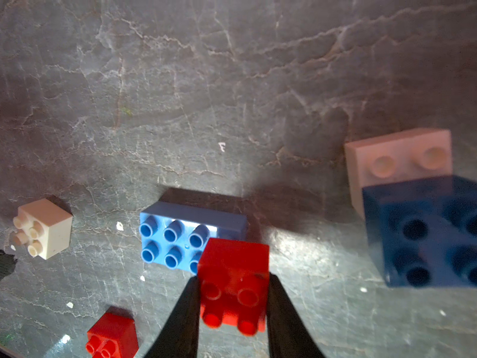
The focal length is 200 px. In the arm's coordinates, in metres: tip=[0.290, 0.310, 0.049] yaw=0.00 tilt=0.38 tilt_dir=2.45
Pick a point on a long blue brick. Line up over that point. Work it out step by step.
Long blue brick: at (175, 235)
Going straight down, the gripper lands at: (229, 290)
Offset right in the image ≈ -0.037 m
Offset up in the image ≈ 0.013 m
Image right, in the arm's axes = (cos(yaw), sin(yaw)) = (cos(0.00), sin(0.00)) = (1.000, 0.000)
Image up, in the arm's axes = (-sin(yaw), cos(yaw)) = (0.000, 1.000)
Move = offset right × image right + offset up × image up = -0.037 × (1.000, 0.000) + 0.013 × (0.000, 1.000) = (-0.037, 0.013) m
New position = tip + move = (0.290, 0.310) + (-0.037, 0.013) = (0.253, 0.323) m
Length of the move = √((-0.037)² + 0.013²) = 0.039 m
Already lined up (within 0.02 m)? 0.039 ≥ 0.02, so no
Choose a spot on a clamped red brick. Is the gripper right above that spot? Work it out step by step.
Clamped red brick: at (234, 263)
Going straight down, the gripper lands at: (229, 290)
Offset right in the image ≈ 0.002 m
Offset up in the image ≈ 0.014 m
Image right, in the arm's axes = (cos(yaw), sin(yaw)) = (cos(0.00), sin(0.00)) = (1.000, 0.000)
Image up, in the arm's axes = (-sin(yaw), cos(yaw)) = (0.000, 1.000)
Move = offset right × image right + offset up × image up = 0.002 × (1.000, 0.000) + 0.014 × (0.000, 1.000) = (0.002, 0.014) m
New position = tip + move = (0.290, 0.310) + (0.002, 0.014) = (0.292, 0.324) m
Length of the move = √(0.002² + 0.014²) = 0.014 m
Lined up (within 0.02 m)? 0.014 < 0.02, so yes
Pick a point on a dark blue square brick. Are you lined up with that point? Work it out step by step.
Dark blue square brick: at (432, 229)
Going straight down, the gripper lands at: (229, 290)
Offset right in the image ≈ 0.069 m
Offset up in the image ≈ 0.040 m
Image right, in the arm's axes = (cos(yaw), sin(yaw)) = (cos(0.00), sin(0.00)) = (1.000, 0.000)
Image up, in the arm's axes = (-sin(yaw), cos(yaw)) = (0.000, 1.000)
Move = offset right × image right + offset up × image up = 0.069 × (1.000, 0.000) + 0.040 × (0.000, 1.000) = (0.069, 0.040) m
New position = tip + move = (0.290, 0.310) + (0.069, 0.040) = (0.359, 0.350) m
Length of the move = √(0.069² + 0.040²) = 0.080 m
Lined up (within 0.02 m)? 0.080 ≥ 0.02, so no
